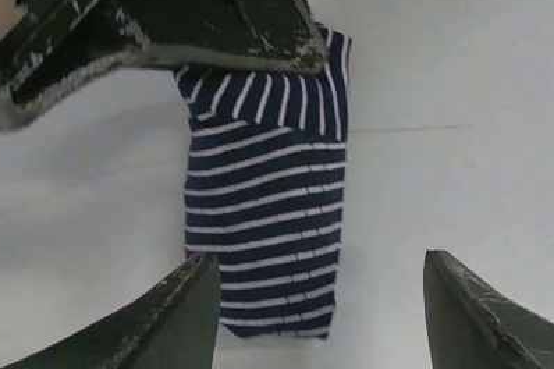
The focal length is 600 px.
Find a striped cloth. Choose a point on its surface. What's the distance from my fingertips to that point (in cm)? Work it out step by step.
Where the fingertips would meet: pixel (320, 268), depth ≈ 14.9 cm
Striped cloth: pixel (267, 155), depth ≈ 19.5 cm
Forward = object depth − fingertip depth = 19.5 − 14.9 = 4.6 cm
Right of the fingertips ≈ -1.8 cm
Down from the fingertips ≈ -3.1 cm
Distance = √(forward² + right² + down²) = √(4.6² + (-1.8)² + (-3.1)²) = 5.8 cm
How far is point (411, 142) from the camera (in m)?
0.21
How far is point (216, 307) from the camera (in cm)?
14.5
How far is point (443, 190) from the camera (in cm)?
20.4
